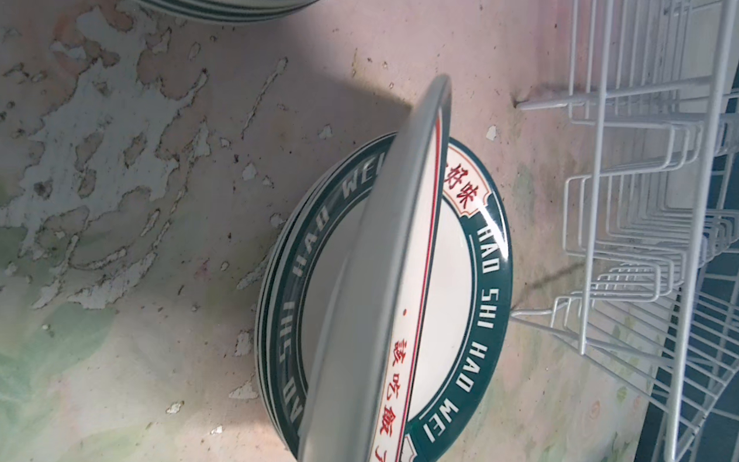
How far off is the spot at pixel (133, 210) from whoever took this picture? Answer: 15 cm
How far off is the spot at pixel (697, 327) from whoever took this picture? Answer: 70 cm
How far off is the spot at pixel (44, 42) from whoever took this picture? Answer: 13 cm
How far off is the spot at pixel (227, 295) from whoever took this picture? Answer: 18 cm
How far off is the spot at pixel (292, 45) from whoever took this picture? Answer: 19 cm
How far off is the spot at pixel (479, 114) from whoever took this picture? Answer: 30 cm
